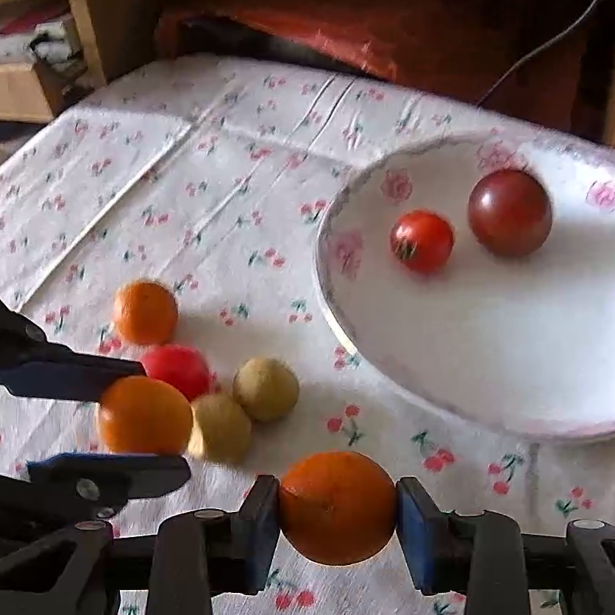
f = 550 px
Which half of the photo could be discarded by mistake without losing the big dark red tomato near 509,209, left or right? left
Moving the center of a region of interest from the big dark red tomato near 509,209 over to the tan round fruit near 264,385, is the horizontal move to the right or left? left
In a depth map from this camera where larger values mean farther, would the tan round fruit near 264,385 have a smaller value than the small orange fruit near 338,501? no
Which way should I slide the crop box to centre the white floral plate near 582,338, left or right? right
